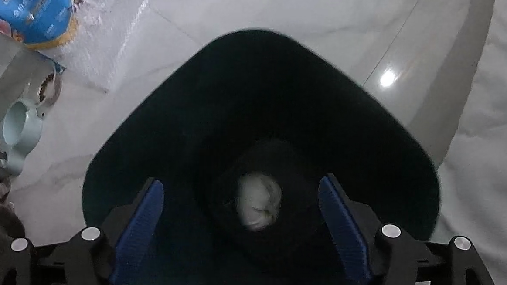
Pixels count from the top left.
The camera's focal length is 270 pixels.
<question>Which way should I slide the picture under the crop box to centre the dark bin at (393, 144), right or left?
[1] right [2] left</question>
<answer>[2]</answer>
<question>Which side edge, left or right, could the dark bin at (393, 144) reach only after the longer sideways trip?
[1] left [2] right</question>
<answer>[1]</answer>
